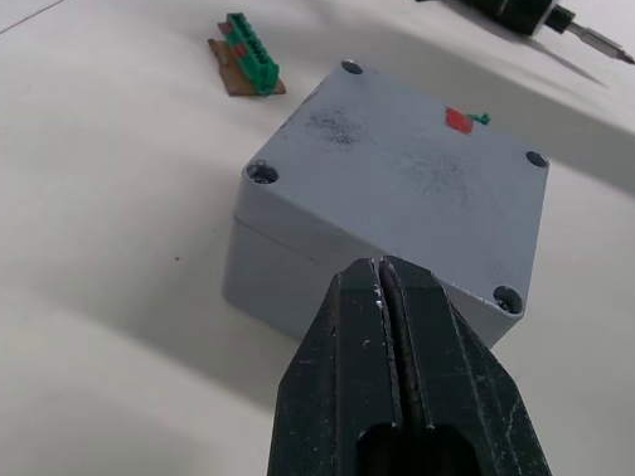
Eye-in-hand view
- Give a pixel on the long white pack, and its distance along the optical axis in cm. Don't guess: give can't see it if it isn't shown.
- can't see it
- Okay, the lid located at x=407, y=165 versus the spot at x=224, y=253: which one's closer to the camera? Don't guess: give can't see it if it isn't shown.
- the lid located at x=407, y=165
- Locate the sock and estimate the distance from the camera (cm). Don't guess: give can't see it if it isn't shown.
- can't see it
